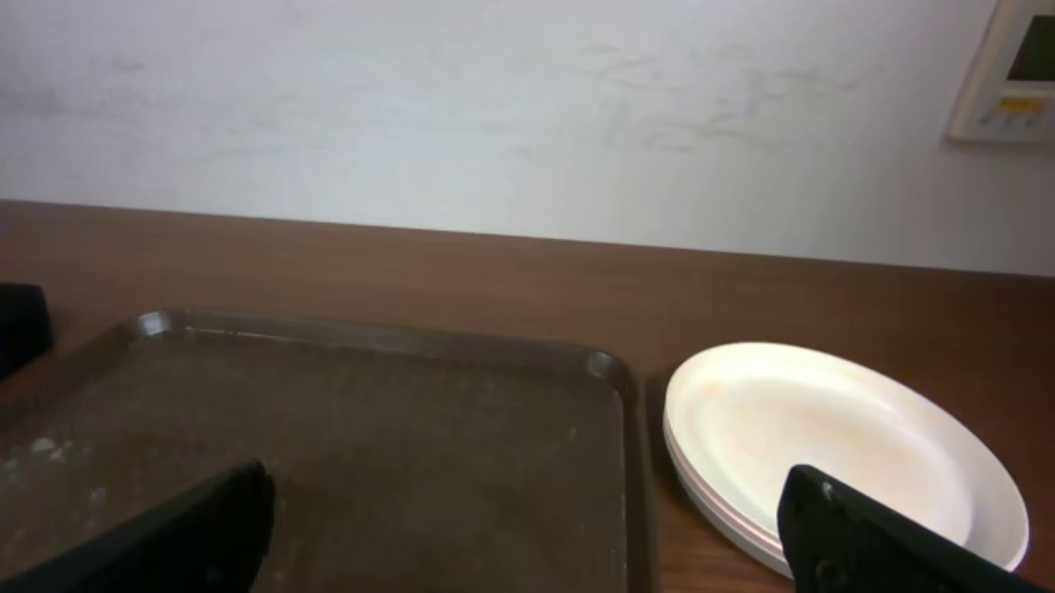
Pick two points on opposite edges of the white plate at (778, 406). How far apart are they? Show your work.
True span ≈ 18.3 cm
Edges: (669, 427), (1006, 471)
Span in pixels = √((1006 − 669)² + (471 − 427)²) = 340 px
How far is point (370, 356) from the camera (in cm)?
41.9
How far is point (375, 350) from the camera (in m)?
0.425
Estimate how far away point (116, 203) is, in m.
0.681
